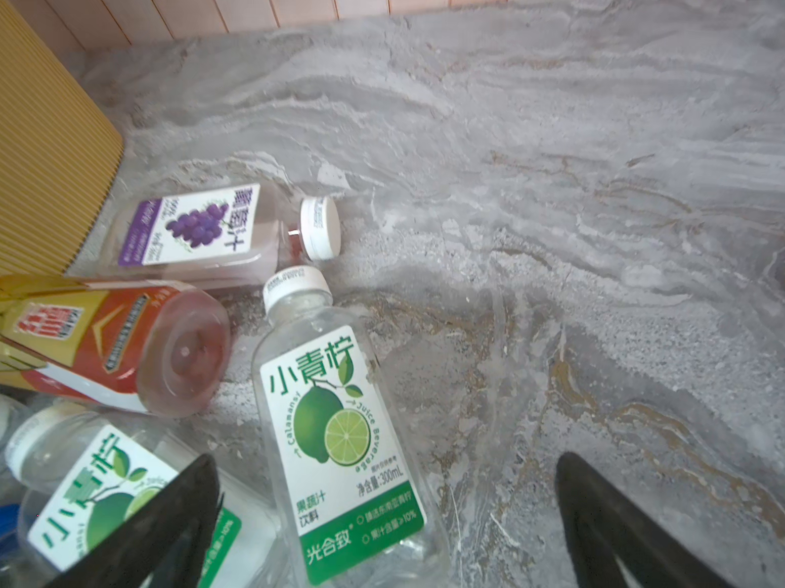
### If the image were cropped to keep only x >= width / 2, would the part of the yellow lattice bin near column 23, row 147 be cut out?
yes

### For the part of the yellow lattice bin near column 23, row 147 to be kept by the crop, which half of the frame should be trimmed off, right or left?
right

